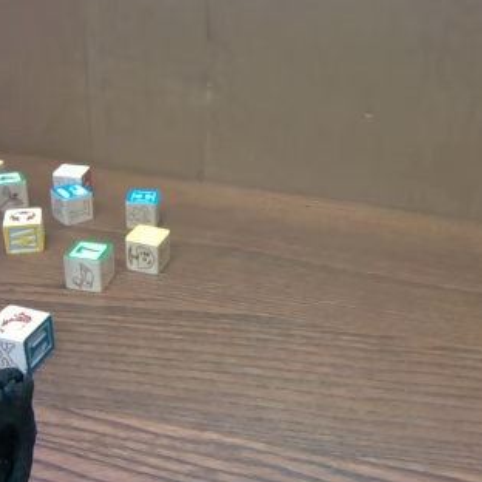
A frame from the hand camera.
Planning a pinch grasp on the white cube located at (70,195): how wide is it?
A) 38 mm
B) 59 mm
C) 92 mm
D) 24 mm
A) 38 mm
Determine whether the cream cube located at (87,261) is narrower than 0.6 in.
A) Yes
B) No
B) No
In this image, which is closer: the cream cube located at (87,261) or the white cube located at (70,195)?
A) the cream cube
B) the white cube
A) the cream cube
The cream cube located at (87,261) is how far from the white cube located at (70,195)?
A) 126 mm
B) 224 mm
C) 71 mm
A) 126 mm
